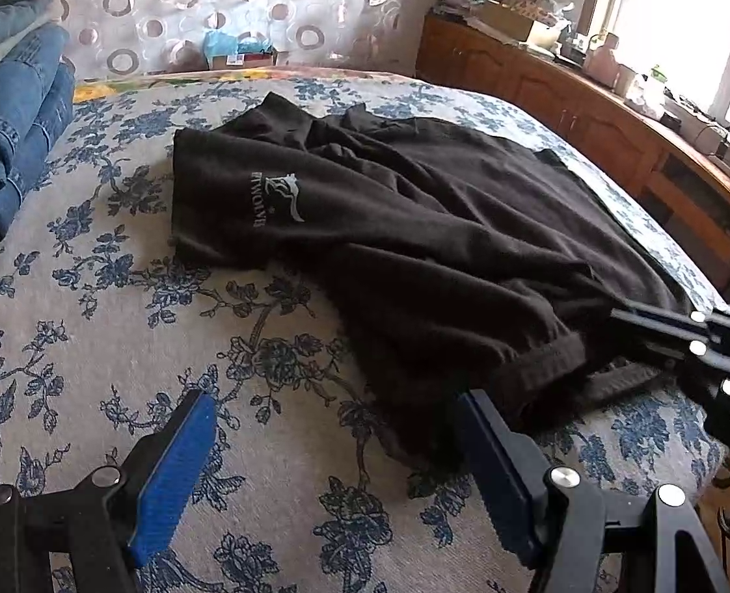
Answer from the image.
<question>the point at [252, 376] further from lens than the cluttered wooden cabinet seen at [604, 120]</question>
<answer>Nope</answer>
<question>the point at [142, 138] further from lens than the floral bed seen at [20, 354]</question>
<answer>Yep</answer>
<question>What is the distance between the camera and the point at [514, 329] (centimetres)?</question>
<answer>Maybe 14.7 cm.</answer>
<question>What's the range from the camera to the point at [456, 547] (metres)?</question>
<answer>The camera is 0.110 m from the point at [456, 547].</answer>
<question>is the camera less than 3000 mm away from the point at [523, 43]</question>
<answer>Yep</answer>
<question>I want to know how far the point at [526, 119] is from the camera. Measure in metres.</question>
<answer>Depth: 0.444 m.</answer>
